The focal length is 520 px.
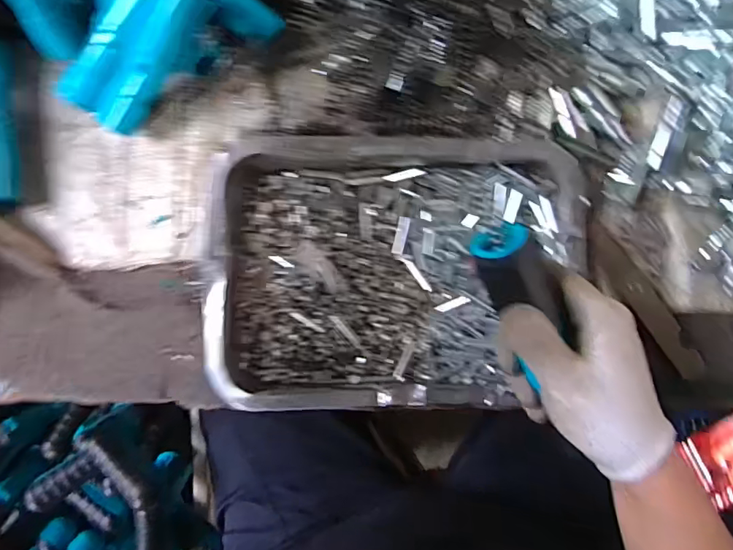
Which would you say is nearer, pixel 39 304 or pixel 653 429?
pixel 653 429

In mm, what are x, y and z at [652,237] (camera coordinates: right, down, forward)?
(210, -28, 370)

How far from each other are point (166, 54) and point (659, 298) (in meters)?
0.383

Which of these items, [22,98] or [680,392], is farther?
[22,98]

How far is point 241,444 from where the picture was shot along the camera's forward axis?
58.9 cm

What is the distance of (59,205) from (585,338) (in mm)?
389

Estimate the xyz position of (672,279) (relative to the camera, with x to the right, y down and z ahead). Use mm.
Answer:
(221, 3, 364)

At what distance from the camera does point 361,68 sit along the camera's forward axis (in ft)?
1.261

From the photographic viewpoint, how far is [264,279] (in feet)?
1.254

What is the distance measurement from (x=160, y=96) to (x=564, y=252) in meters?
0.322

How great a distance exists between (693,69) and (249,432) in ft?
1.751

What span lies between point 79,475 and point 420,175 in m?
0.545

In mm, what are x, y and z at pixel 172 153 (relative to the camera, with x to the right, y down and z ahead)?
(-146, -93, 409)

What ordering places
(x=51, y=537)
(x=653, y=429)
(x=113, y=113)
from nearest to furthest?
(x=653, y=429), (x=113, y=113), (x=51, y=537)

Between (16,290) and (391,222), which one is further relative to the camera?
(16,290)

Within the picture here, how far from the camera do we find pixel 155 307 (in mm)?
404

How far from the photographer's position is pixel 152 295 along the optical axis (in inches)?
15.97

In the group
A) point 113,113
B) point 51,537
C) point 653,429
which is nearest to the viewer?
point 653,429

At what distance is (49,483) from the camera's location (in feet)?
2.044

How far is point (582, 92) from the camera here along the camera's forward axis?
0.367 m

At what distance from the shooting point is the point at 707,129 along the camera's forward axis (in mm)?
355

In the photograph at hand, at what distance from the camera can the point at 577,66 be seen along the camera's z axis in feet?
1.200

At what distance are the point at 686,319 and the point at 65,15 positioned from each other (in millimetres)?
503
